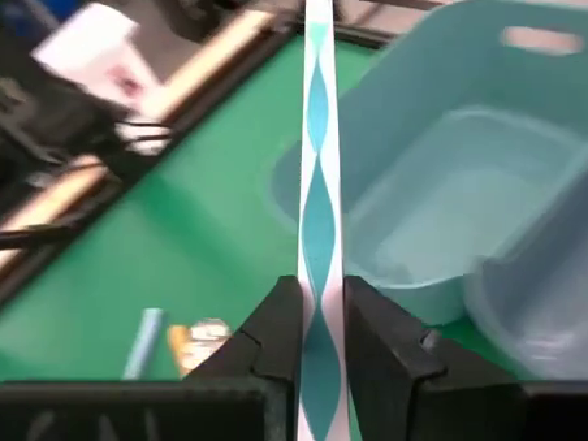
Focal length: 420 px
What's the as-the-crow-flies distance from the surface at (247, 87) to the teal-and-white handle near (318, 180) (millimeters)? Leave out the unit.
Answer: 590
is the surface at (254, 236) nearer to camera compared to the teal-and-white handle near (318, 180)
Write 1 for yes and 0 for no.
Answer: 0
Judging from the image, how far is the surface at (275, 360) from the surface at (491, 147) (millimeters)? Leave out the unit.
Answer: 423
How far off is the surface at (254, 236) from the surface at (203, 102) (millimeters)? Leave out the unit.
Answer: 290
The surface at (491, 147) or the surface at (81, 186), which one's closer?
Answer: surface at (491, 147)
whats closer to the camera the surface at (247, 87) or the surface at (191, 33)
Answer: surface at (247, 87)
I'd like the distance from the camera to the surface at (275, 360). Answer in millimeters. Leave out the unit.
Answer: 63
